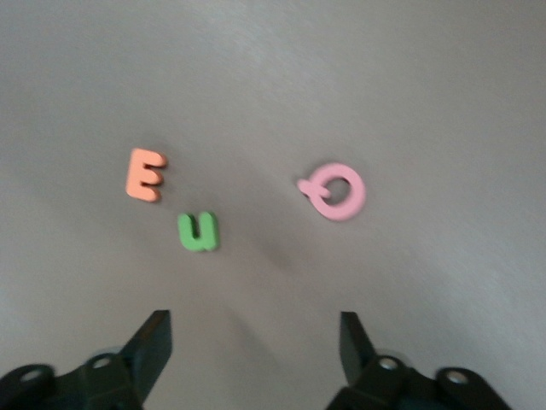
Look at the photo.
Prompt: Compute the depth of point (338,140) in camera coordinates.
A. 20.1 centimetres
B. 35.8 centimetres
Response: A. 20.1 centimetres

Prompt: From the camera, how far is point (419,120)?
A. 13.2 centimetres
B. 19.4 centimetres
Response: B. 19.4 centimetres

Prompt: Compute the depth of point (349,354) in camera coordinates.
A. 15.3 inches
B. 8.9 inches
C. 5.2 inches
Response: C. 5.2 inches

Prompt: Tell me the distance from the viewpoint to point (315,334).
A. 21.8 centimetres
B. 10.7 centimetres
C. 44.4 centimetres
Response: A. 21.8 centimetres

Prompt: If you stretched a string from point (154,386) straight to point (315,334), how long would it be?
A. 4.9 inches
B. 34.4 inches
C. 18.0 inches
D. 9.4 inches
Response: A. 4.9 inches

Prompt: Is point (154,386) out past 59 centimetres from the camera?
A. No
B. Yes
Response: A. No

